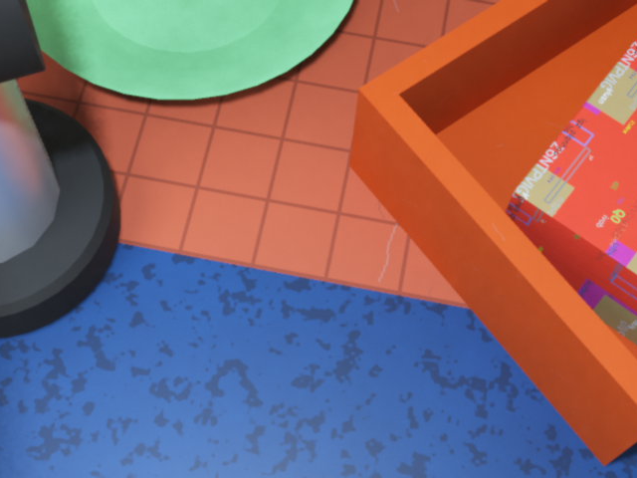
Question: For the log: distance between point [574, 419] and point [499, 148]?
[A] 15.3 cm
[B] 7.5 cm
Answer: A

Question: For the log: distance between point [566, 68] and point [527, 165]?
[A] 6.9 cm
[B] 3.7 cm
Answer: A

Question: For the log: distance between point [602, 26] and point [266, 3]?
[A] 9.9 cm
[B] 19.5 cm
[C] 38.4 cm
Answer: B

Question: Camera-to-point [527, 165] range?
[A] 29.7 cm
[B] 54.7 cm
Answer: B

